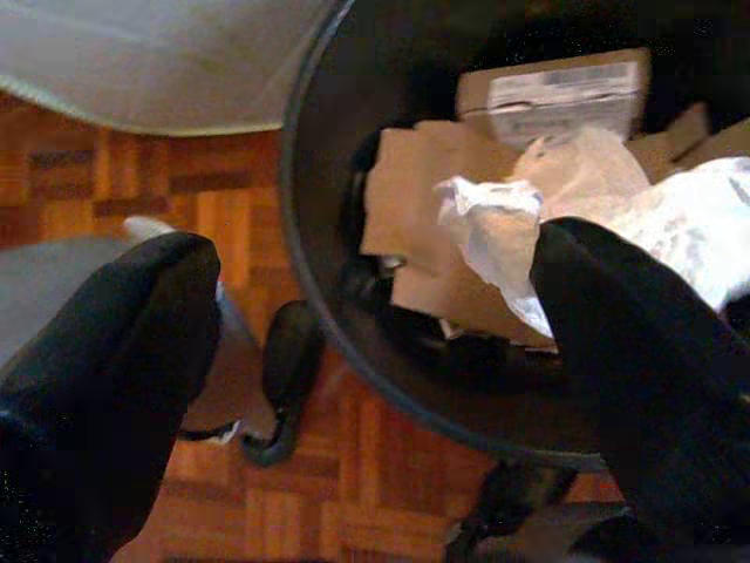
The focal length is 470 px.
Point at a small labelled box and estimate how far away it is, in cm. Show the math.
Pixel: (563, 87)
Edges: (457, 108), (645, 93)
Size in pixels = √((645 − 457)² + (108 − 93)²) = 189 px
Actual size ≈ 12.8 cm
Distance = focal length × actual size / size in pixels = 470 × 12.8 / 189 = 31.8 cm
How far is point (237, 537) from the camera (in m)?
0.619
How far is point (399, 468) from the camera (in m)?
0.568
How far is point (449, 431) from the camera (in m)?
0.239
